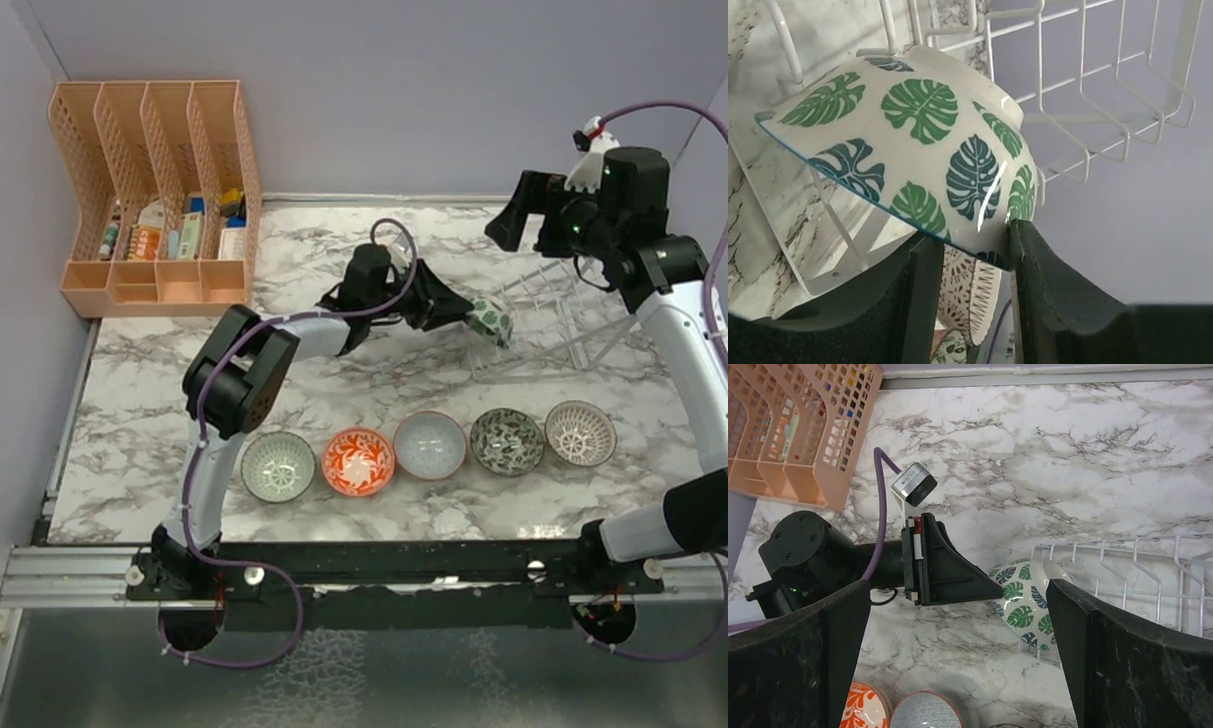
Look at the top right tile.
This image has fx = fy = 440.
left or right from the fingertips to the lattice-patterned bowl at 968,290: left
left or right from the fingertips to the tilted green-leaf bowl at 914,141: left
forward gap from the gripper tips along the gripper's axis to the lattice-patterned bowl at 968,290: 7.2 centimetres
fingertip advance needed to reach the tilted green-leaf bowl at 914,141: 1.1 centimetres
